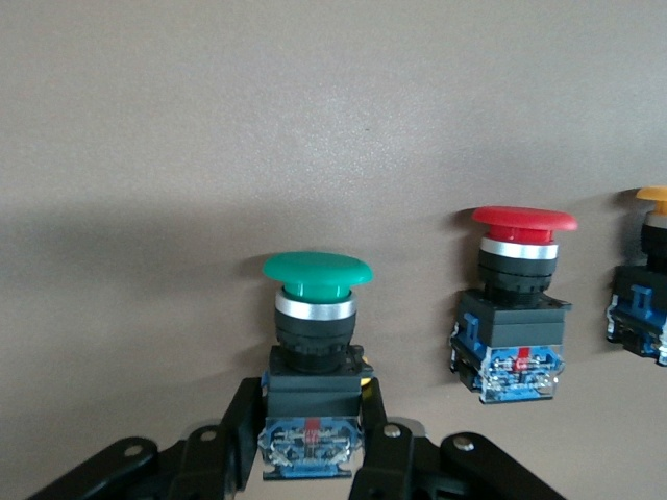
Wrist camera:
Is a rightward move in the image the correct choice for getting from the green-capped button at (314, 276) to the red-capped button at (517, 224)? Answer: Yes.
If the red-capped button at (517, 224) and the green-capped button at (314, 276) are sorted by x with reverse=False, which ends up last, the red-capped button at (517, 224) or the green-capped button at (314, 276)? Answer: The red-capped button.
